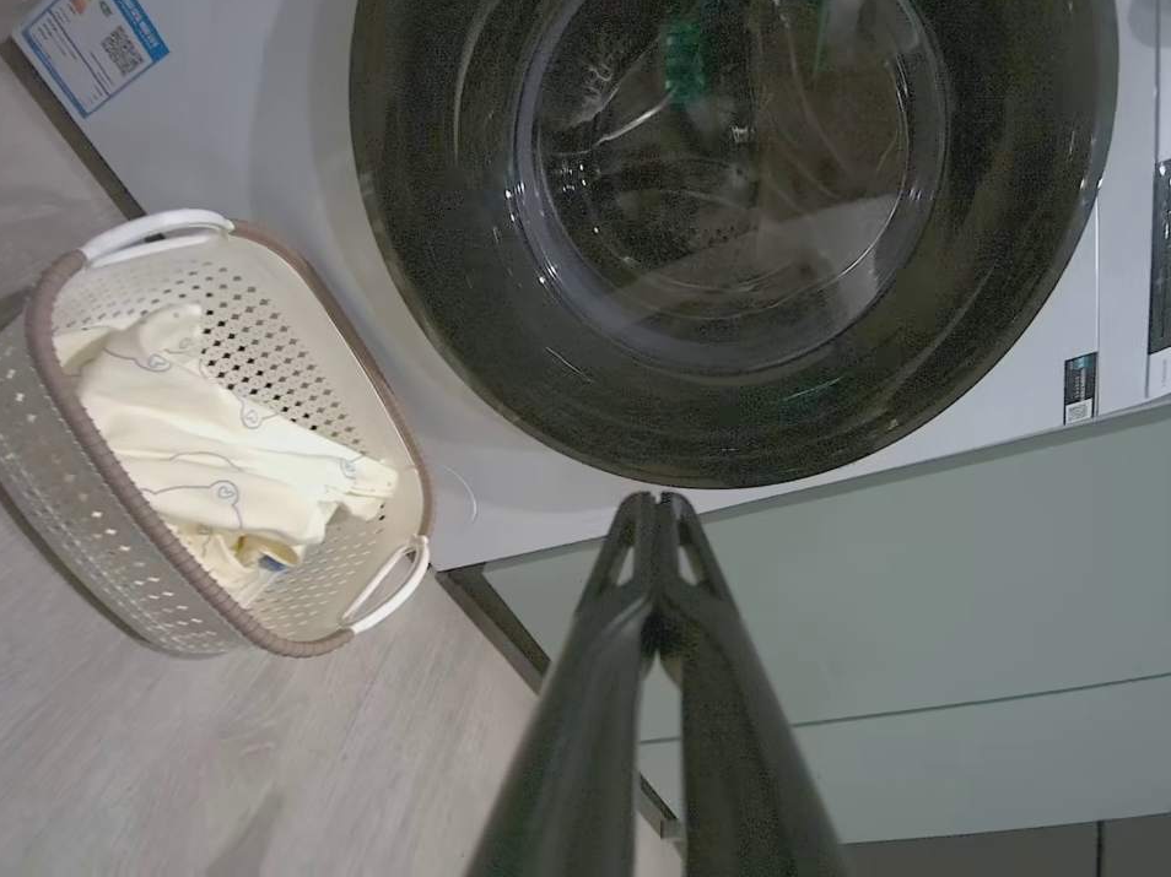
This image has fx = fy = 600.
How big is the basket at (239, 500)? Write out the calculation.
Physical span ≈ 28.5 cm
Edge pixels: (74, 252), (337, 647)
Apparent span = √((337 - 74)² + (647 - 252)²) = 475 px
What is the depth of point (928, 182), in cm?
41.1
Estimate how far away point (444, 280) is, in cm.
45.3
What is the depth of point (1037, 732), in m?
0.77
